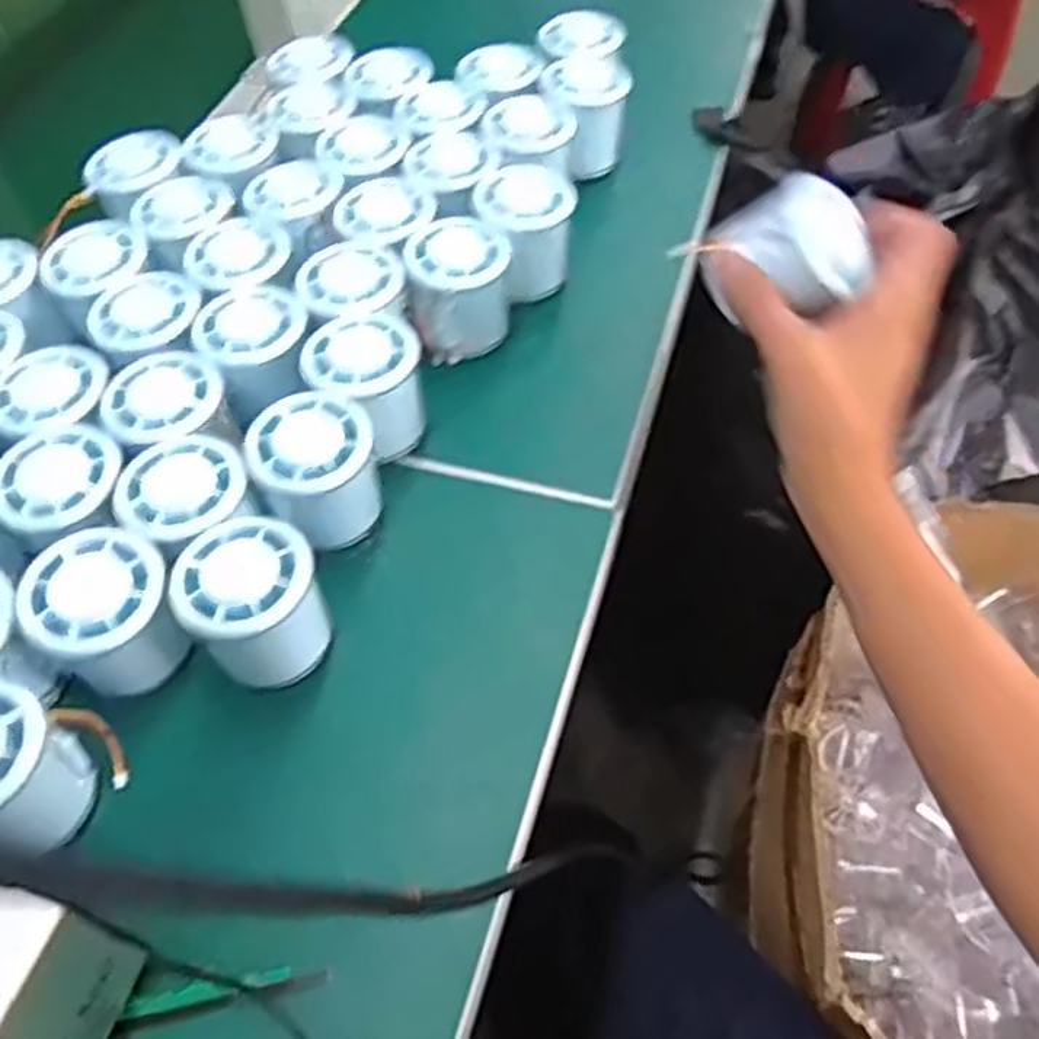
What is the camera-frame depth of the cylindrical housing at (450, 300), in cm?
50.6
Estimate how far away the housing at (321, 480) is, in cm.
43.0
